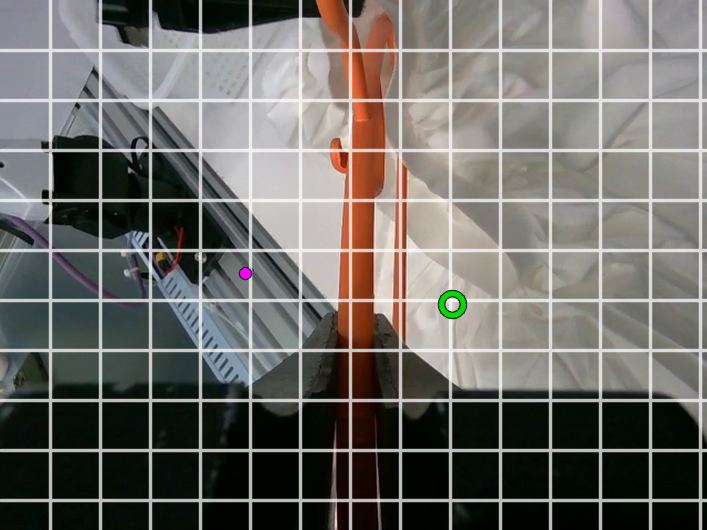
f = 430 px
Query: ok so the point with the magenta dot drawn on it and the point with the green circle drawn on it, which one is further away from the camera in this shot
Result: The point with the magenta dot drawn on it
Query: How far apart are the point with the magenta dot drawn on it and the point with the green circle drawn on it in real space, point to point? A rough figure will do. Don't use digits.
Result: Twenty-three centimetres
